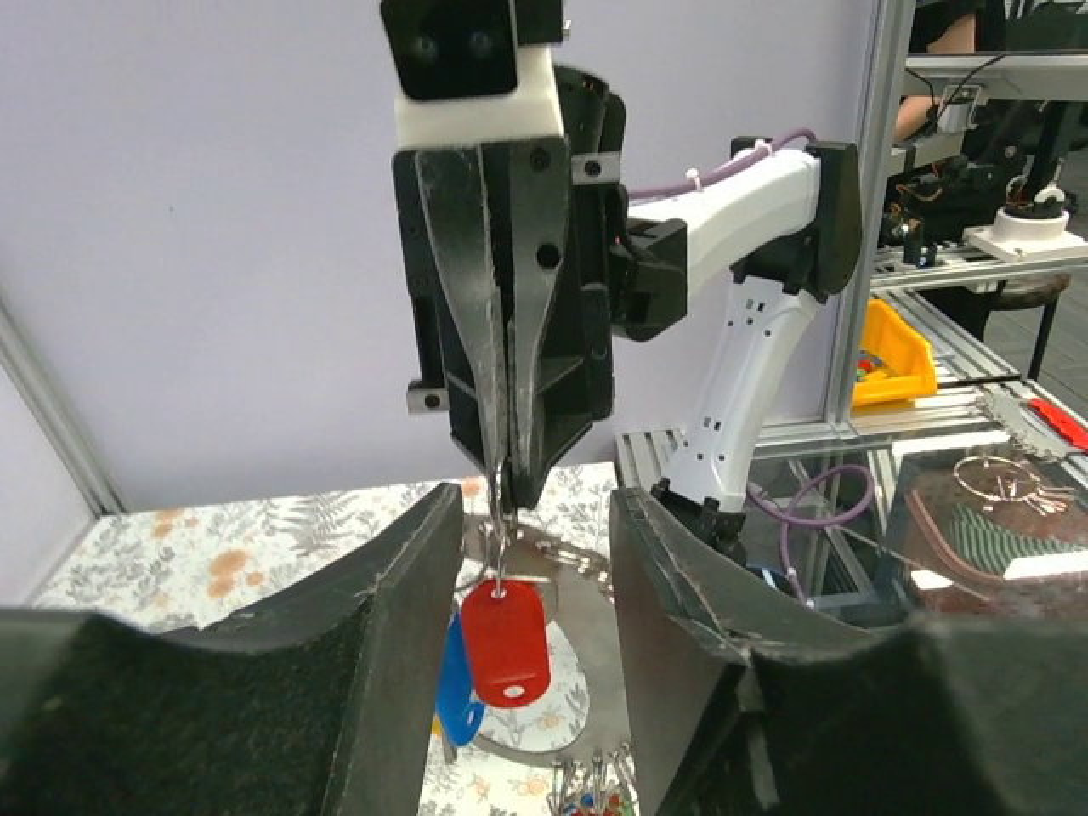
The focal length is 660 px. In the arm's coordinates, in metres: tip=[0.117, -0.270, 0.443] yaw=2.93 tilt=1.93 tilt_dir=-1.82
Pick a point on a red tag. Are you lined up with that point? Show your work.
Red tag: at (504, 628)
Going straight down, the gripper lands at: (548, 610)
Offset right in the picture: about -0.012 m
Offset up in the picture: about -0.001 m
Picture right, in the arm's axes = (cos(yaw), sin(yaw)) = (cos(2.93), sin(2.93)) = (-0.978, 0.210)
Picture up, in the arm's axes = (-sin(yaw), cos(yaw)) = (-0.210, -0.978)
Move = offset right * picture right + offset up * picture up = -0.012 * (-0.978, 0.210) + (-0.001) * (-0.210, -0.978) = (0.012, -0.002) m
New position = tip + move = (0.117, -0.270) + (0.012, -0.002) = (0.129, -0.272) m
Distance to move = sqrt(0.012^2 + (-0.002)^2) = 0.012 m
Lined up (within 0.02 m)? 0.012 < 0.02, so yes
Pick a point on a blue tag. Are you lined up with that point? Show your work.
Blue tag: at (454, 706)
Going straight down, the gripper lands at: (548, 610)
Offset right in the picture: about -0.029 m
Offset up in the picture: about -0.004 m
Picture right, in the arm's axes = (cos(yaw), sin(yaw)) = (cos(2.93), sin(2.93)) = (-0.978, 0.210)
Picture up, in the arm's axes = (-sin(yaw), cos(yaw)) = (-0.210, -0.978)
Move = offset right * picture right + offset up * picture up = -0.029 * (-0.978, 0.210) + (-0.004) * (-0.210, -0.978) = (0.029, -0.002) m
New position = tip + move = (0.117, -0.270) + (0.029, -0.002) = (0.146, -0.272) m
Distance to move = sqrt(0.029^2 + (-0.002)^2) = 0.029 m
Lined up (within 0.02 m)? 0.029 >= 0.02, so no
